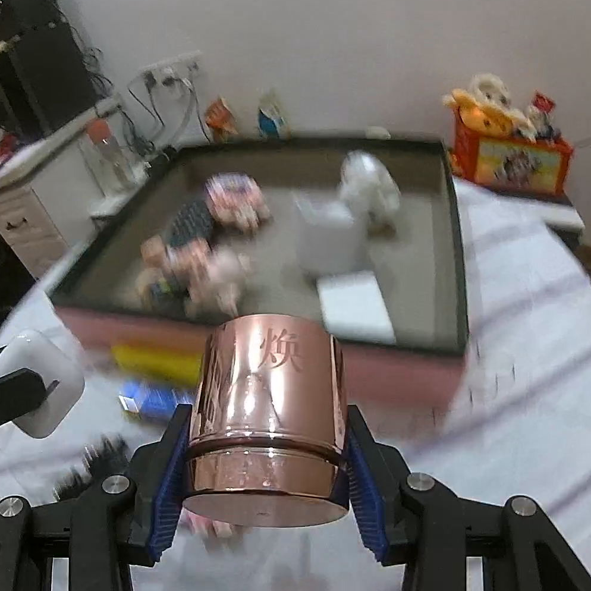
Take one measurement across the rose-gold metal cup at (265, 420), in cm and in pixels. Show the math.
True size ≈ 4.2 cm
Edges: (192, 421), (345, 420)
Size in pixels = √((345 - 192)² + (421 - 420)²) = 153 px
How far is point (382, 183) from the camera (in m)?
0.261
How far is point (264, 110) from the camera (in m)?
0.929
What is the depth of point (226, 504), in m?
0.087
